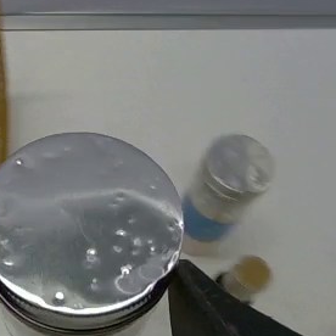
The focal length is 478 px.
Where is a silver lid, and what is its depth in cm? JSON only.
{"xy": [83, 228], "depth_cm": 12.7}
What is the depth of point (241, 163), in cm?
39.6
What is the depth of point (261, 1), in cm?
68.2
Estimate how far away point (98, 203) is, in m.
0.13
